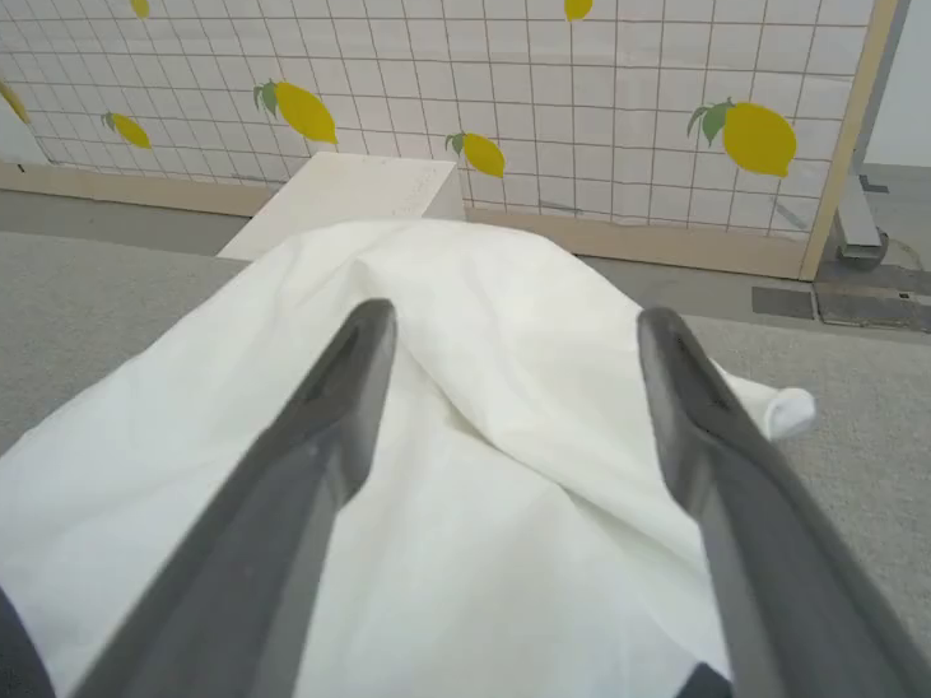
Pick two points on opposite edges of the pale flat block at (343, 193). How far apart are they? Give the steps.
Real span ≈ 26.6 cm
Opposite edges: (257, 211), (458, 171)
Span in pixels = √((458 - 257)² + (211 - 171)²) = 205 px
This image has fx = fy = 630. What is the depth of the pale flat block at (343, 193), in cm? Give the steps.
Depth = focal length × real span / span in pixels = 630 × 26.6 / 205 = 81.7 cm
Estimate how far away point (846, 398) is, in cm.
24.9
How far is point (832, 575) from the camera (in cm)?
6.1
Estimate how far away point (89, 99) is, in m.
0.981
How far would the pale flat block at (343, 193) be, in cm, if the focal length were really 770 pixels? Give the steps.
Depth = focal length × real span / span in pixels = 770 × 26.6 / 205 = 99.9 cm
